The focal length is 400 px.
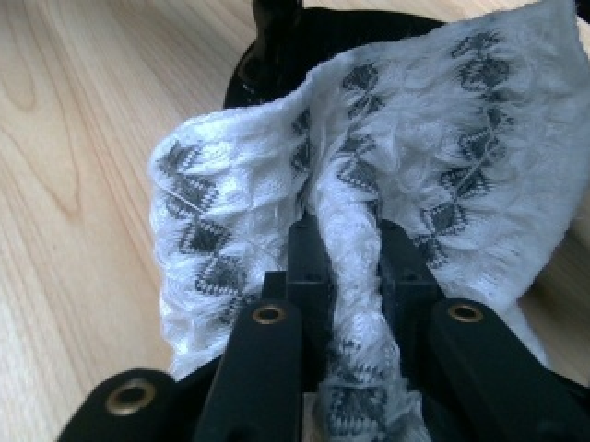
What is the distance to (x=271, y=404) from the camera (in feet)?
0.166

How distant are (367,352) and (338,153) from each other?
49 millimetres

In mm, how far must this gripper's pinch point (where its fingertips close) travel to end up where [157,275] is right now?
54

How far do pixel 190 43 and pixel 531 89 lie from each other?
0.489 feet

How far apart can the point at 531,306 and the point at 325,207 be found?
0.108m

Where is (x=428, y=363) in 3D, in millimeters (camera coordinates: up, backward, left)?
(-25, -70, -24)

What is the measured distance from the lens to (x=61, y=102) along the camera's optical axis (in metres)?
0.146

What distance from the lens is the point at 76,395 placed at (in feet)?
0.317

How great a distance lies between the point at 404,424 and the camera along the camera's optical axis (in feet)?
0.238

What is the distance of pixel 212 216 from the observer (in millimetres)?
92

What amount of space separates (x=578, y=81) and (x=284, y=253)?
8.3 cm

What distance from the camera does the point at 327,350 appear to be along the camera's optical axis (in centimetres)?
7.6

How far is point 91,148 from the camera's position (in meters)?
0.138

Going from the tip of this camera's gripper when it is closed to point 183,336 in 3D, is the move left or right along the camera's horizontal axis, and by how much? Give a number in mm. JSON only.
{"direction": "left", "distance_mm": 37}

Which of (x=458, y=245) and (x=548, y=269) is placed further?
(x=548, y=269)

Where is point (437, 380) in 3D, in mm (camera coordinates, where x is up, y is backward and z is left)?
(-27, -66, -24)

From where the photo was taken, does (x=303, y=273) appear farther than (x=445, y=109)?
No

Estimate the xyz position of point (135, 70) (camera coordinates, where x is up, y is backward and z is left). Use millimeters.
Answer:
(62, -166, 65)

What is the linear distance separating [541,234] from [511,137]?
0.086 feet

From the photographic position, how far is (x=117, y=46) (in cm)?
17.2

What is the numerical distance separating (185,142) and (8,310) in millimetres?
63

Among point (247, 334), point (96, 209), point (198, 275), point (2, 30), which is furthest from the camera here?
point (2, 30)

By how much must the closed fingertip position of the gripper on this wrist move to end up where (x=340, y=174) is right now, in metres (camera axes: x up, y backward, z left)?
(0.018, 0.016, 0.002)

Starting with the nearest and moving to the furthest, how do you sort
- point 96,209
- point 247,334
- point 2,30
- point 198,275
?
1. point 247,334
2. point 198,275
3. point 96,209
4. point 2,30

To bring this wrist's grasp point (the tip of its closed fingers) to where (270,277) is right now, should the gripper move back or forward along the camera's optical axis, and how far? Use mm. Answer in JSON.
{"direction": "back", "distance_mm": 26}

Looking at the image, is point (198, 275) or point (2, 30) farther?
point (2, 30)

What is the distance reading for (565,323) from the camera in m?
0.151
